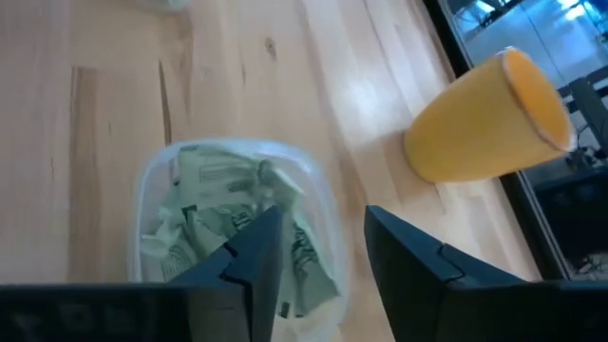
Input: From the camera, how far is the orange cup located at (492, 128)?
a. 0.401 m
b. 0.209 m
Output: b
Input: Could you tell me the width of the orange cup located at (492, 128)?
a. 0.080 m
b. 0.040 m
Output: a
